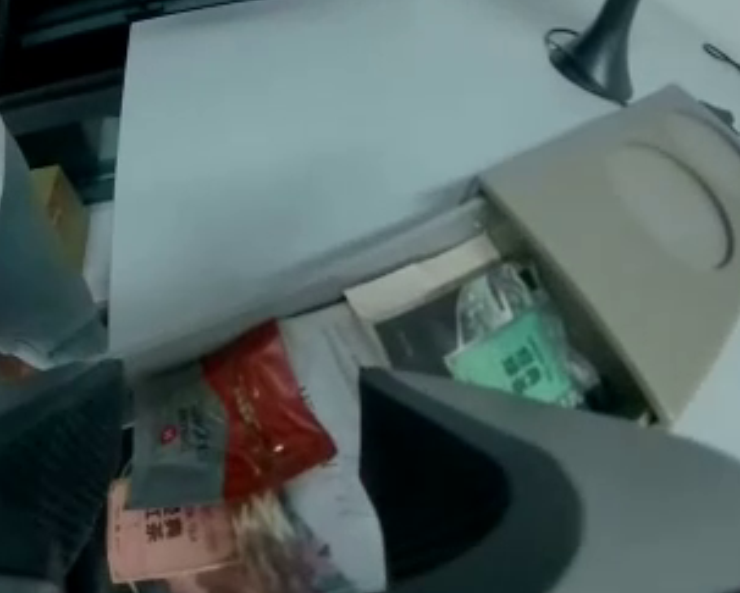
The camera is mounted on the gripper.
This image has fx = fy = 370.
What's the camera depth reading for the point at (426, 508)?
around 0.080 m
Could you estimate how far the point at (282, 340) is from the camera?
around 0.141 m
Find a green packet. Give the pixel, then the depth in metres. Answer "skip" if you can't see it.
(516, 359), 0.151 m
